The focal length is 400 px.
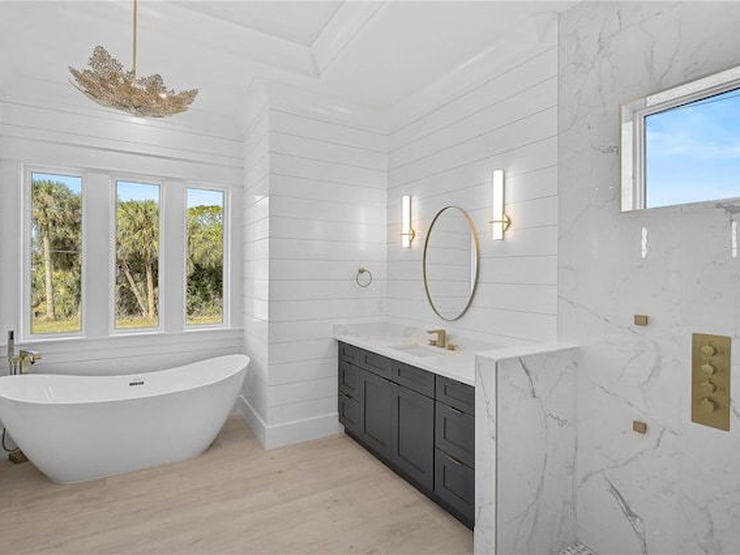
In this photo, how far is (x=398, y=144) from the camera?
12.3ft

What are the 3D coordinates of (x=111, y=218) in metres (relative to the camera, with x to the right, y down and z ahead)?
(-2.31, -0.52, 3.54)

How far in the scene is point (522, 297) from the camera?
2587 mm

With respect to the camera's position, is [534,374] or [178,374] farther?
[178,374]

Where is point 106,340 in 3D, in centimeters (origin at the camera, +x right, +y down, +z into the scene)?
(-230, 55, 346)

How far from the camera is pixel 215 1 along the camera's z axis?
99.1 inches

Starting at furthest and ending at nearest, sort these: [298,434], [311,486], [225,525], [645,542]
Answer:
1. [298,434]
2. [311,486]
3. [225,525]
4. [645,542]

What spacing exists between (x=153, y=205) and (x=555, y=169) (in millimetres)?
3420

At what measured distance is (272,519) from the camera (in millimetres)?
2392

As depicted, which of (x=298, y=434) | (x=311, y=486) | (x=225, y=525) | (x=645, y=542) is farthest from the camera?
(x=298, y=434)

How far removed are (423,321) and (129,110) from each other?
8.23 feet

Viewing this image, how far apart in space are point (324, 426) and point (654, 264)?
275cm

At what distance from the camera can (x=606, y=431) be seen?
6.95ft

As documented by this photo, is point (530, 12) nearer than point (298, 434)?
Yes

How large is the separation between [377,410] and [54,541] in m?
2.04

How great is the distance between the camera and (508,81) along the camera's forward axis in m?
2.70

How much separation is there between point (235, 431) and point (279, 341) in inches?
40.2

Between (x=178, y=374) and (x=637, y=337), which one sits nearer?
(x=637, y=337)

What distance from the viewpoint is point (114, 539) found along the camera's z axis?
2172mm

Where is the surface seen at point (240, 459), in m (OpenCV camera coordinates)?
(-1.01, 1.42, 3.13)

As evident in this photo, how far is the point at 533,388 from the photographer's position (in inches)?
81.1

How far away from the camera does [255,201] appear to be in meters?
3.70

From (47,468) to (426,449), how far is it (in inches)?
99.4
